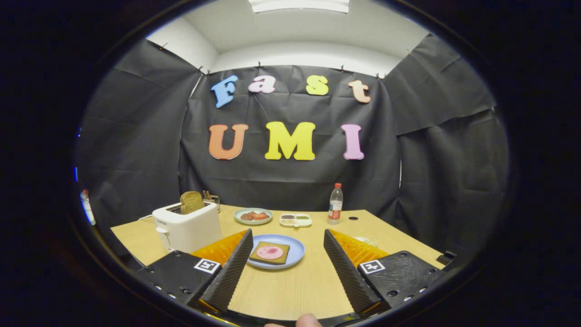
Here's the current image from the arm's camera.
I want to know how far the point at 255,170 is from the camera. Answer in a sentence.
The photo places the point at 255,170 at a depth of 1019 mm.
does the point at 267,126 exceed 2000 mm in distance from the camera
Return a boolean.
false
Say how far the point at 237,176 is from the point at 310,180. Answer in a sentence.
The point at 310,180 lies at a distance from the point at 237,176 of about 527 mm.
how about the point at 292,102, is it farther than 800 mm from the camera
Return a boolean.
true
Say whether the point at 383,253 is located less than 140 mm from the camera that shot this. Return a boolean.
true
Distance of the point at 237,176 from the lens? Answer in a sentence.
From the lens, the point at 237,176 is about 1002 mm away.
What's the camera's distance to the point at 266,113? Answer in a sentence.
The photo places the point at 266,113 at a depth of 1032 mm.
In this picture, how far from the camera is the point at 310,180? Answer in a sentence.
The point at 310,180 lies at roughly 1020 mm from the camera.
